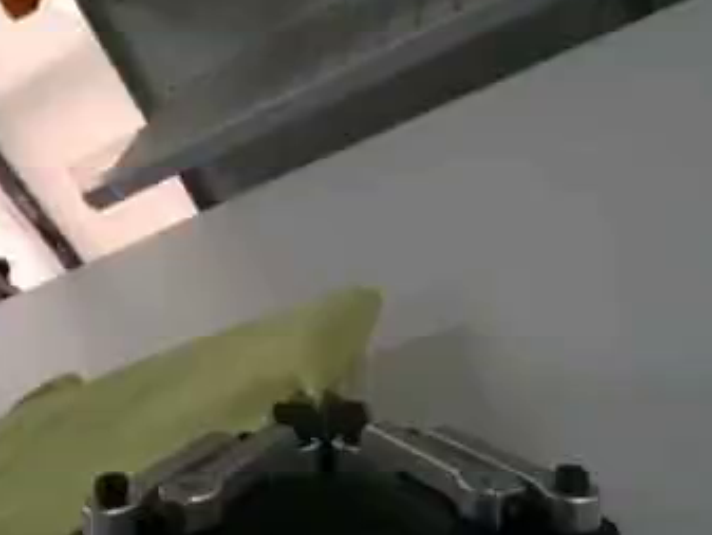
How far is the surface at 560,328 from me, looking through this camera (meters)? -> Approx. 0.27 meters.
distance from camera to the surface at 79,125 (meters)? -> Approx. 1.77 meters.
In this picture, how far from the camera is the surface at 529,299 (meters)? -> Approx. 0.29 meters.
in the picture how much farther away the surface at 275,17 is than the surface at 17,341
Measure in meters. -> Approx. 0.76 meters.
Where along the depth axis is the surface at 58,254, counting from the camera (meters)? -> Approx. 1.99 meters.
